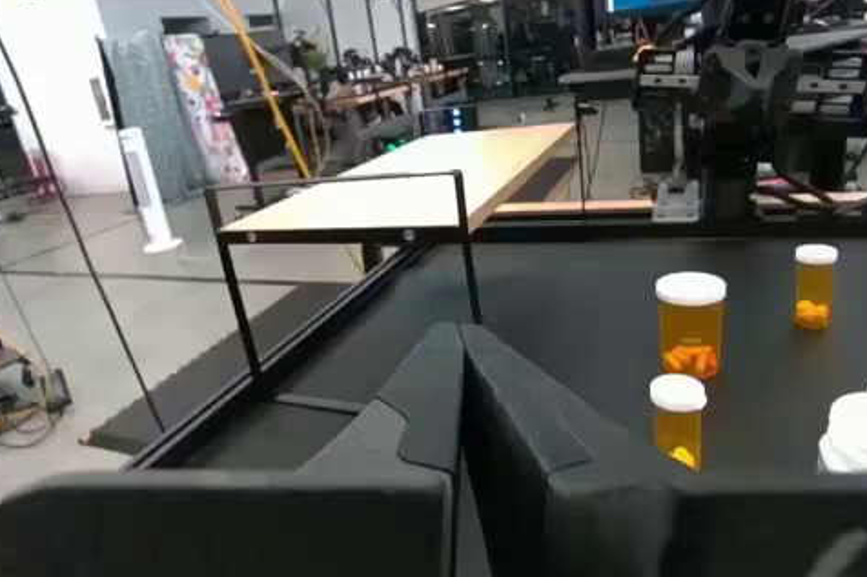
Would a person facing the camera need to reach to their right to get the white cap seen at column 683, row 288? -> No.
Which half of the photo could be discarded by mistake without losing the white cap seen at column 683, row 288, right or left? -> Left.
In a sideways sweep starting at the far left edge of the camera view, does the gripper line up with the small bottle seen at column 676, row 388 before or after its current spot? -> After.
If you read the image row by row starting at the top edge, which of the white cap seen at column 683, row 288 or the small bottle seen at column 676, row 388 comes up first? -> The white cap.
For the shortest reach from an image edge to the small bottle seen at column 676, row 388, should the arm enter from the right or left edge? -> Right.
